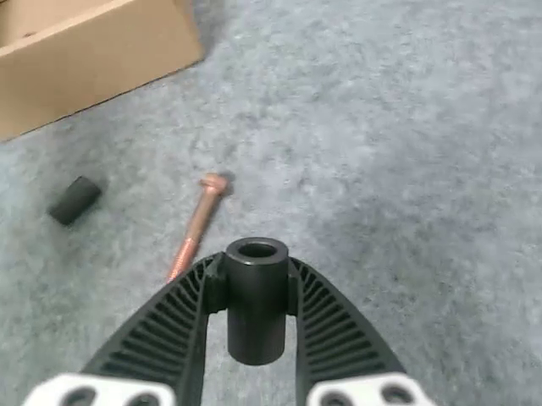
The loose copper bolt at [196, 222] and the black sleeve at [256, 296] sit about 13.8 cm from each other.
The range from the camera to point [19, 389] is 22.8 cm.
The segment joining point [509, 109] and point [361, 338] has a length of 22.6 cm.
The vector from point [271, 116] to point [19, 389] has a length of 23.7 cm.
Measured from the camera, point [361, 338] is 9.0 cm away.
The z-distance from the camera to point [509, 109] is 24.9 cm.
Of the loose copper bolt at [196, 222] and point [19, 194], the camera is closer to the loose copper bolt at [196, 222].
